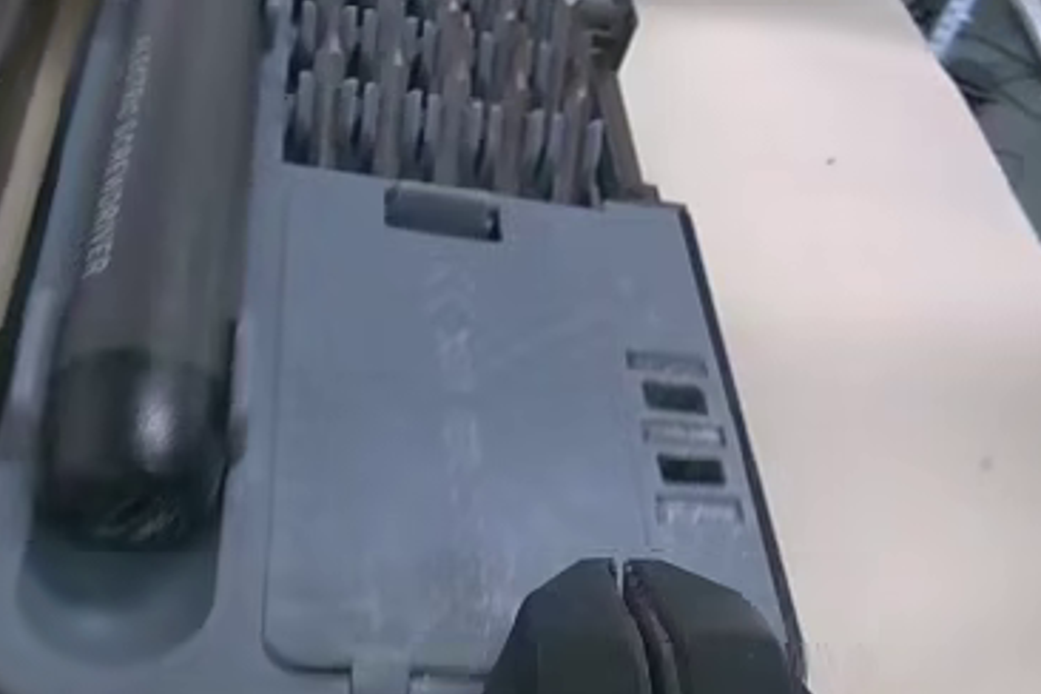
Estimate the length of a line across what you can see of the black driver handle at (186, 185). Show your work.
Real size ≈ 1.6 cm
Edges: (100, 178), (248, 191)
Size in pixels = √((248 − 100)² + (191 − 178)²) = 149 px
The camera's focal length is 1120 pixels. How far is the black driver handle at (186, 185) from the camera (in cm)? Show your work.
Distance from the camera = focal length × real size ÷ size in pixels = 1120 × 1.6 ÷ 149 = 12.0 cm
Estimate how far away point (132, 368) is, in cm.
10.4
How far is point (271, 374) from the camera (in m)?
0.117
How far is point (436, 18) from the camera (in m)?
0.163
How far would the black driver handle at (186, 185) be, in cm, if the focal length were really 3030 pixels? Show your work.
Distance from the camera = focal length × real size ÷ size in pixels = 3030 × 1.6 ÷ 149 = 32.5 cm
